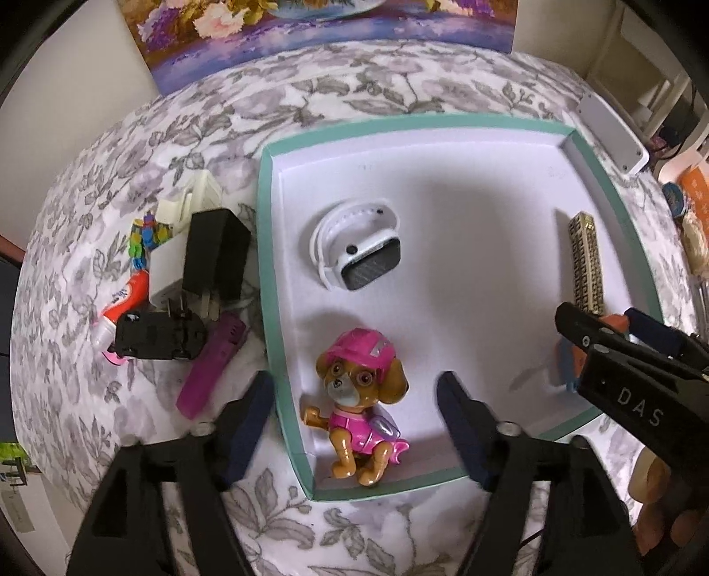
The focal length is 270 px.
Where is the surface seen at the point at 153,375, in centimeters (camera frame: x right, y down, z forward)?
(-15.6, 5.5, 16.5)

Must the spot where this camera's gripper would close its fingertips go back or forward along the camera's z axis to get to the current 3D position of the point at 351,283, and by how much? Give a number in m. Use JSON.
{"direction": "forward", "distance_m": 0.020}

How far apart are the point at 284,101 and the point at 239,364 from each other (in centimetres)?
25.5

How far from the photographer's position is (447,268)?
0.531 ft

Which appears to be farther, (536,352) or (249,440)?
(536,352)

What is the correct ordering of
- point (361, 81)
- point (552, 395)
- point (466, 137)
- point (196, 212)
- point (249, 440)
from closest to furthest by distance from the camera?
point (249, 440)
point (552, 395)
point (196, 212)
point (466, 137)
point (361, 81)

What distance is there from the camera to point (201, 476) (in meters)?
0.053

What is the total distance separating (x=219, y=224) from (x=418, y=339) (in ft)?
0.447

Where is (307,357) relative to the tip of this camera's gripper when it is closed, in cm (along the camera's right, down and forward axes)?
(-2.7, -0.4, 2.7)

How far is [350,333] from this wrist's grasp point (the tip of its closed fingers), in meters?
0.022

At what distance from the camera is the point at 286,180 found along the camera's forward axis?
189 millimetres

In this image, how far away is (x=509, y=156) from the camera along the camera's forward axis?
18.0cm

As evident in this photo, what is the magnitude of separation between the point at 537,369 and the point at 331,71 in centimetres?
35.5

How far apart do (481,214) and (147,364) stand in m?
0.277

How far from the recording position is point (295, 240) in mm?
176

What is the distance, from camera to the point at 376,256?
0.458 ft

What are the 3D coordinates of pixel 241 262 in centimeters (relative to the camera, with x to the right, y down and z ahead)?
(-7.5, -2.8, 17.0)

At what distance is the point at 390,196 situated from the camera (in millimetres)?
177

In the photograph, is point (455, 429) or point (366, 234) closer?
point (455, 429)

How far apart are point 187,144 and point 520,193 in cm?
32.7

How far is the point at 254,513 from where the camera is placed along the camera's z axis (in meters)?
0.136

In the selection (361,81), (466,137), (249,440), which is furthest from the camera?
(361,81)

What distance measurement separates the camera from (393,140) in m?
0.182

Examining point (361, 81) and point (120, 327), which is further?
point (361, 81)

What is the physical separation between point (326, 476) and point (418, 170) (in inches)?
8.53

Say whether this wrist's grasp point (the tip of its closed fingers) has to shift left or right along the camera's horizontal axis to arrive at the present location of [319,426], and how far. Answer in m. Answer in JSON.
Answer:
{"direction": "left", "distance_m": 0.018}

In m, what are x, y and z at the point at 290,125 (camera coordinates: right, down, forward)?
(-0.058, -0.164, 0.204)
